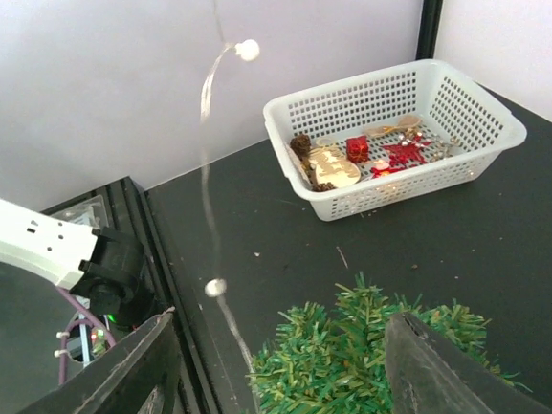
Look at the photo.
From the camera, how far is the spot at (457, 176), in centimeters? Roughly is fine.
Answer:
58
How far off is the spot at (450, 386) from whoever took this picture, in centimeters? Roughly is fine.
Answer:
6
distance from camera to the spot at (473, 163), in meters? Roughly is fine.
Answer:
0.55
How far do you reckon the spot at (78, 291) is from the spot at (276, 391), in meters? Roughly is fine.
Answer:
0.32
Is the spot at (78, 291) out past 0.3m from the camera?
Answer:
yes
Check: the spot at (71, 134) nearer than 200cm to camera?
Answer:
yes
